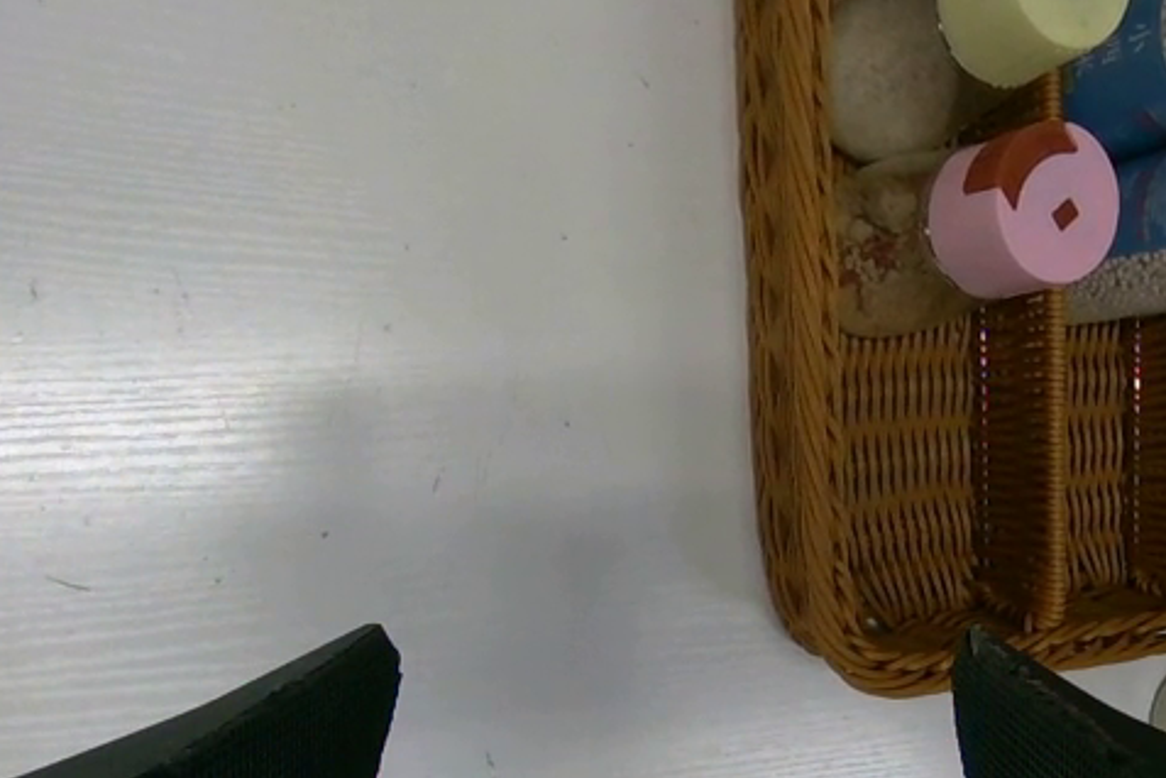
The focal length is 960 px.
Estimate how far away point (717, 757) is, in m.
0.380
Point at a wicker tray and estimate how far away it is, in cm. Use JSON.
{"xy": [1106, 492], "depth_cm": 43.4}
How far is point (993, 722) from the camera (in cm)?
13.0
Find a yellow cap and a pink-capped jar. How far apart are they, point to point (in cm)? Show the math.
Yellow cap: at (1025, 3), depth ≈ 26.8 cm
Pink-capped jar: at (1013, 216), depth ≈ 27.2 cm
Gap in the image plane ≈ 5.9 cm
Depth gap = 27.2 - 26.8 = 0.4 cm
Total distance = √(gap in the image plane² + depth gap²) = √(5.9² + 0.4²) = 5.9 cm
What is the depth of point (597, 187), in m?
0.342
